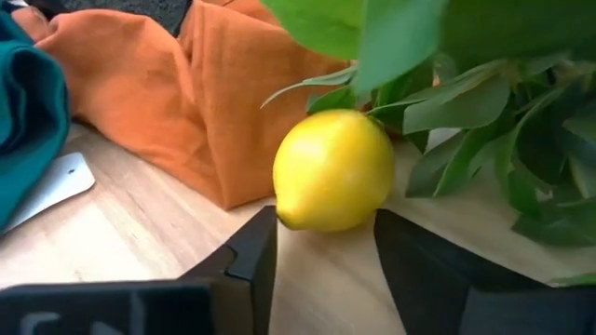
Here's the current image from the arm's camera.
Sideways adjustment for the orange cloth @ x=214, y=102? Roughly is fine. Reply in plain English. Relative to the jaws, the side-to-side position of the orange cloth @ x=214, y=102 is 4 centimetres to the left.
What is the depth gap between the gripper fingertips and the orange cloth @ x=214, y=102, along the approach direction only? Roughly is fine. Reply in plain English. Projected onto the approach axis, the distance from the fingertips to the orange cloth @ x=214, y=102 comes to 3 centimetres.
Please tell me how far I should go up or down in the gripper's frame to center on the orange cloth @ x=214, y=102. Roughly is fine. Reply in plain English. In the gripper's own frame, the vertical correction needed to align with the orange cloth @ x=214, y=102 is 4 centimetres up.
